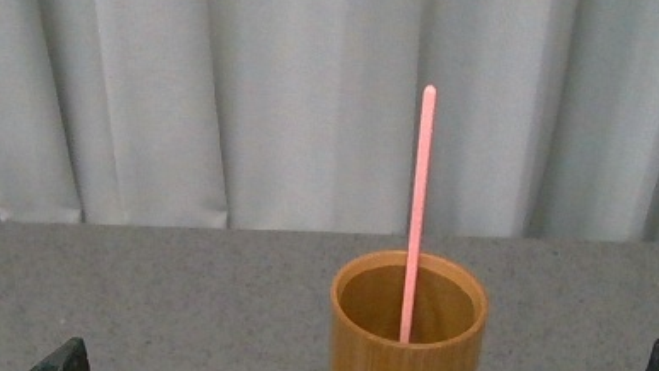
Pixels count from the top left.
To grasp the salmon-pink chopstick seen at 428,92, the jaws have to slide right.
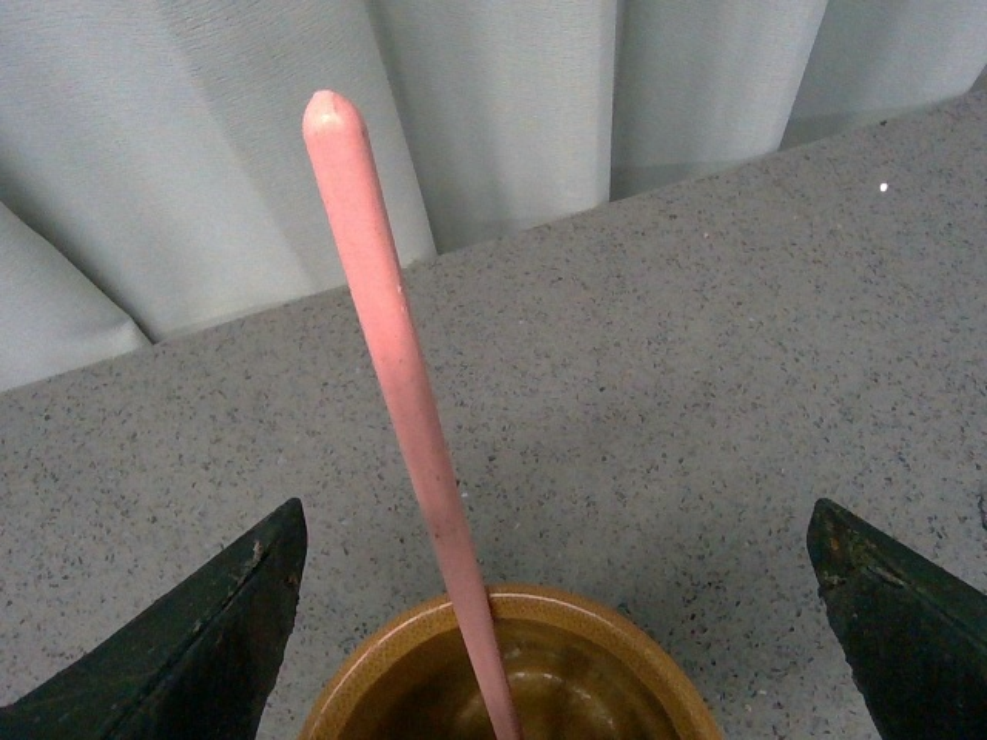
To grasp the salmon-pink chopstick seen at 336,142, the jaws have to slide left.
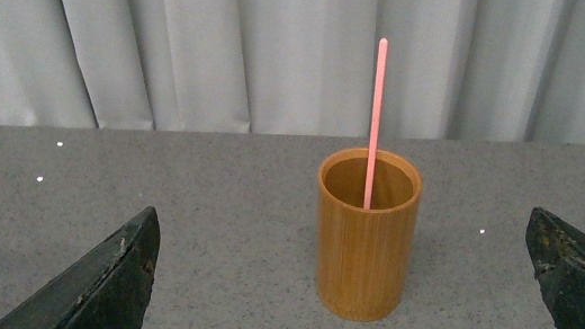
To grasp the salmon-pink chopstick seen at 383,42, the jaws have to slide right.
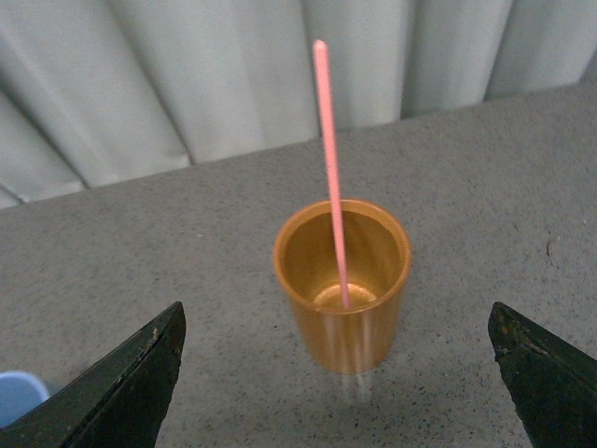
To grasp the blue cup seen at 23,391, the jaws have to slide left.
